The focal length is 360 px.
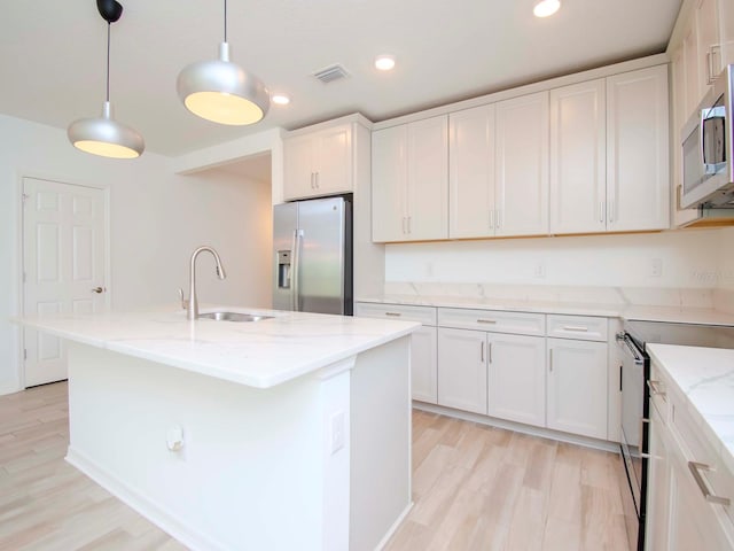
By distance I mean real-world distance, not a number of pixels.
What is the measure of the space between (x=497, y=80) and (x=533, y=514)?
275cm

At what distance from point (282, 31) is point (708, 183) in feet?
7.16

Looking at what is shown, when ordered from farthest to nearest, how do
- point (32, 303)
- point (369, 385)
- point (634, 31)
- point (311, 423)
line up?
1. point (32, 303)
2. point (634, 31)
3. point (369, 385)
4. point (311, 423)

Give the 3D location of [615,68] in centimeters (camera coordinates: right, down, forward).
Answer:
(163, -136, 233)

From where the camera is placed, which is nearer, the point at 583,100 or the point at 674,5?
the point at 674,5

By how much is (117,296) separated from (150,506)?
10.1 feet

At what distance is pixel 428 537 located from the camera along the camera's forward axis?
1.51 m

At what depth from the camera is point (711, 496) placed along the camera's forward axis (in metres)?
0.70

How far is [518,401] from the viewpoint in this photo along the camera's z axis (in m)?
2.44

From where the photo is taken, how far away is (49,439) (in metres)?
2.41

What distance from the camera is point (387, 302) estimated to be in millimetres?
2926

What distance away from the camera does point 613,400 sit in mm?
2152

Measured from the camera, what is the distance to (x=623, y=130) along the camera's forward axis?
2.33m

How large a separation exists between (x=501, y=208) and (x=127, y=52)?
9.07ft

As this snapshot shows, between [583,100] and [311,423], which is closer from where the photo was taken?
[311,423]

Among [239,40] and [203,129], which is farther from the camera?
[203,129]

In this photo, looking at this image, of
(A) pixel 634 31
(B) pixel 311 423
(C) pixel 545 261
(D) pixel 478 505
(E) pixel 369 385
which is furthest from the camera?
(C) pixel 545 261

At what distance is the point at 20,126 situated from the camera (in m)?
3.30

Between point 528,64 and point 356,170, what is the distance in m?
1.48

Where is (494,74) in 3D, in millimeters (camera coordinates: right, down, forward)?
(918, -1445, 2549)

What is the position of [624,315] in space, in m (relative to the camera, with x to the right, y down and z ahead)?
(1.49, 0.23, 2.06)

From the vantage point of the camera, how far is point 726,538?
25.7 inches

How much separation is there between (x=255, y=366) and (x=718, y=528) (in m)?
1.05
